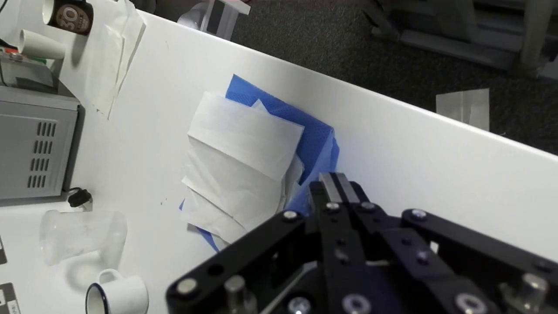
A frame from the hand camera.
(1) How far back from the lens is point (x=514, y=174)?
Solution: 9.6 inches
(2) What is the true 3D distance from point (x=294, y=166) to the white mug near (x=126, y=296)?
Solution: 16.5 inches
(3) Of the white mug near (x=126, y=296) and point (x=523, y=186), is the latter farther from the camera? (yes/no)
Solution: no
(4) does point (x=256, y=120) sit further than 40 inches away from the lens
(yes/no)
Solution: no
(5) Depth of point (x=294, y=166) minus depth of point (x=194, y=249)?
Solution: -5.3 inches
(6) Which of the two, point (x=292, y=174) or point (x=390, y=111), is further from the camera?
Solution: point (x=292, y=174)
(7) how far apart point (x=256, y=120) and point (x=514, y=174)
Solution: 10.4 inches
